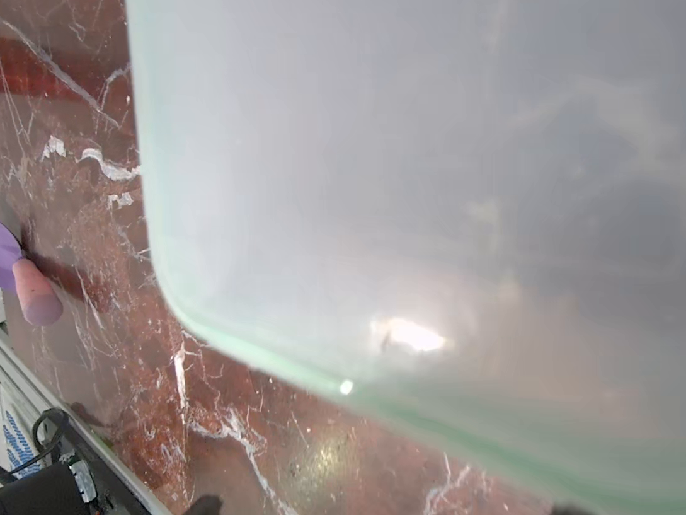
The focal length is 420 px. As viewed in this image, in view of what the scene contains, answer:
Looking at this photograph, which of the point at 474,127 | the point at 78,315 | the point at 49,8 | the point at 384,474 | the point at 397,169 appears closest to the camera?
the point at 474,127

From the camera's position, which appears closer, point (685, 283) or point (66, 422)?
point (685, 283)

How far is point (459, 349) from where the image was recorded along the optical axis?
14.4 cm

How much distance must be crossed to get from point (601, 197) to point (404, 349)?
0.276 ft

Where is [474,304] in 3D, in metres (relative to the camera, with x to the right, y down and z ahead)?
(0.044, 0.015, 0.138)

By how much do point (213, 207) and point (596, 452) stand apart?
0.197 metres

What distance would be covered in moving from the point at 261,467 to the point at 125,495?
0.644 feet

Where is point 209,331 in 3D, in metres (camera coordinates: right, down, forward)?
(-0.075, 0.040, 0.250)

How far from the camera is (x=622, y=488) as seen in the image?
0.375ft

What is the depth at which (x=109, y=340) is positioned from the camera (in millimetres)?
352

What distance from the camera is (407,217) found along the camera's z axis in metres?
0.151

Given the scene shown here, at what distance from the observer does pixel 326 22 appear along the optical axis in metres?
0.165

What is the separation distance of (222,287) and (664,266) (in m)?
0.199

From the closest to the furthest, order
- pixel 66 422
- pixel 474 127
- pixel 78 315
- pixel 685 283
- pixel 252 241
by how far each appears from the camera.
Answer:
1. pixel 685 283
2. pixel 474 127
3. pixel 252 241
4. pixel 78 315
5. pixel 66 422

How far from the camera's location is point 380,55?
15.0 cm

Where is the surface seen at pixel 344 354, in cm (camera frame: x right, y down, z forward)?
(0.2, 3.9, 18.2)

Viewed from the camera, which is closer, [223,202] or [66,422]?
[223,202]

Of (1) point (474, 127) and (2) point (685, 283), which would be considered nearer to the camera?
(2) point (685, 283)

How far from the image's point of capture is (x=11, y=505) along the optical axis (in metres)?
0.364

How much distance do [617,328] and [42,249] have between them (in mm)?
474

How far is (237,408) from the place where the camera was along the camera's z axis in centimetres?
24.3

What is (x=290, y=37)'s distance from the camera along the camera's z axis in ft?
0.584

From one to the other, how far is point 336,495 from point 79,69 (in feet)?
1.006
